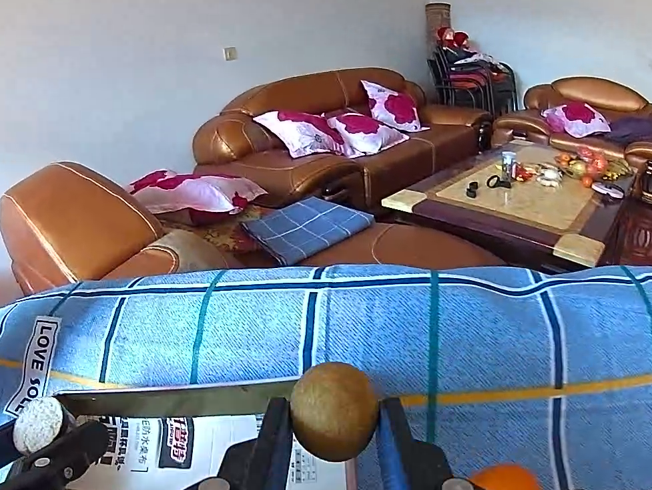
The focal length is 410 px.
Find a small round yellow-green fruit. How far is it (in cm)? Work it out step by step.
Location: (334, 402)
Edge pixels: (333, 362), (333, 461)
Apparent size = 461 - 362 = 99 px
Physical size ≈ 2.9 cm
Depth = focal length · physical size / apparent size = 410 · 2.9 / 99 = 12.0 cm
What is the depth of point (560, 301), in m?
0.236
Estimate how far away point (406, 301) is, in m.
0.256
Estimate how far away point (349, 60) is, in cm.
289.2
